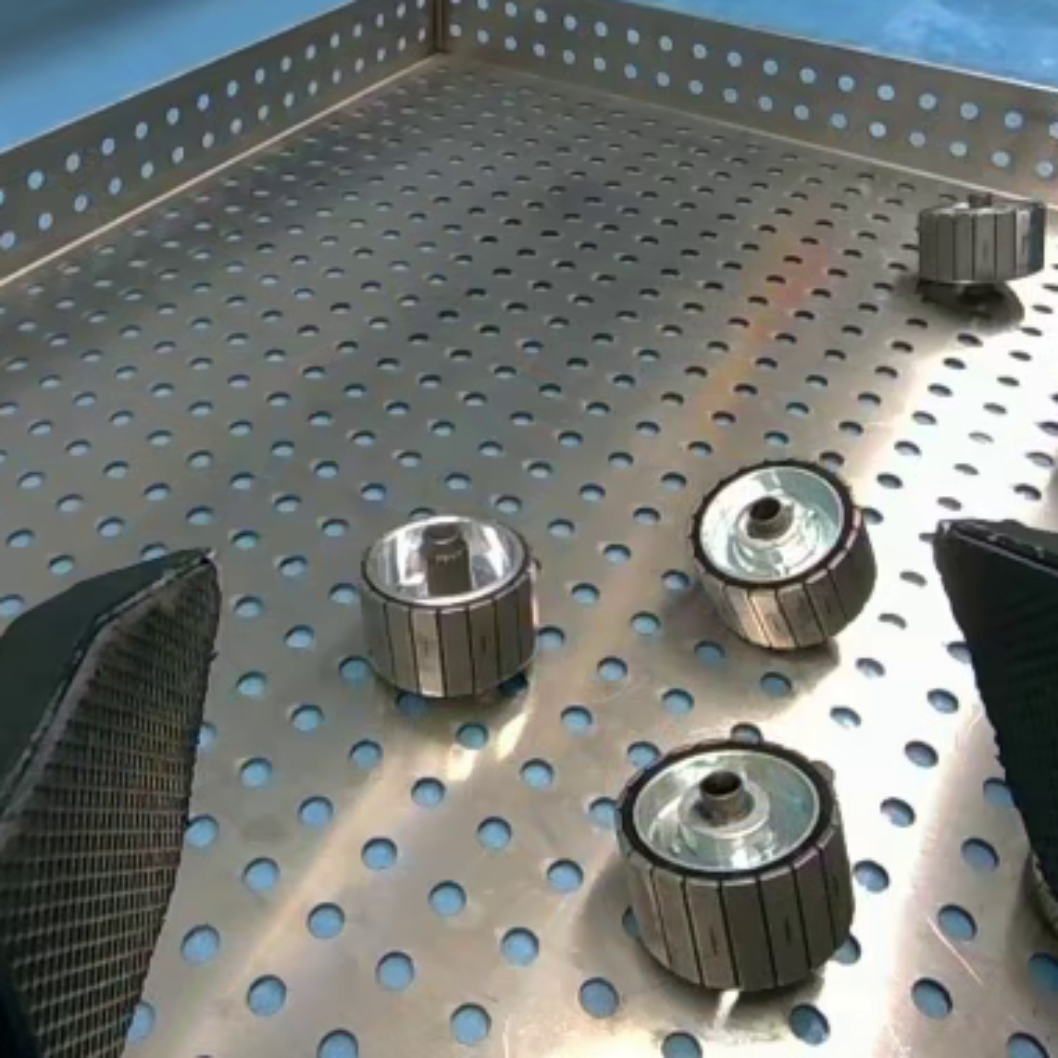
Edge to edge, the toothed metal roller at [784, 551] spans three centimetres.
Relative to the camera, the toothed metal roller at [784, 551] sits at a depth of twenty-two centimetres.
